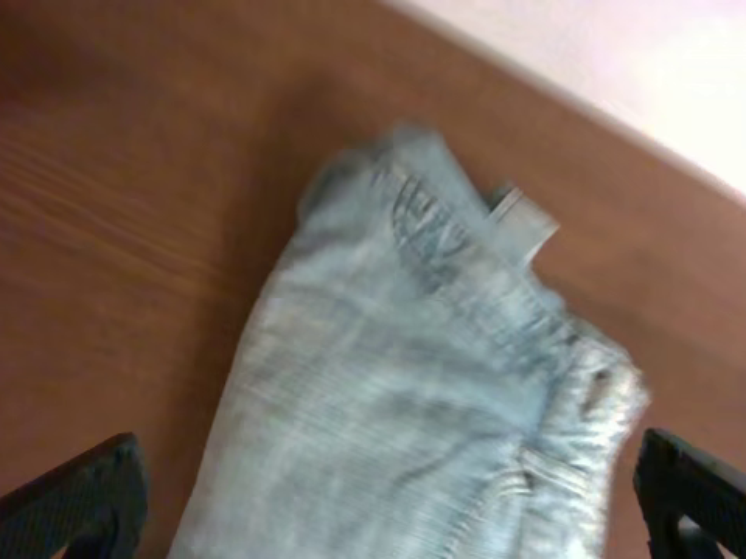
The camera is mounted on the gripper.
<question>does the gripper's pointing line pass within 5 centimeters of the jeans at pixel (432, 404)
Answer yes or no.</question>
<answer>No.</answer>
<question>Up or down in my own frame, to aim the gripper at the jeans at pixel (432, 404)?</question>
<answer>down</answer>
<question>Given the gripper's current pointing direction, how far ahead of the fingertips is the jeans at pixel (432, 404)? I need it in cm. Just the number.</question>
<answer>12.4</answer>
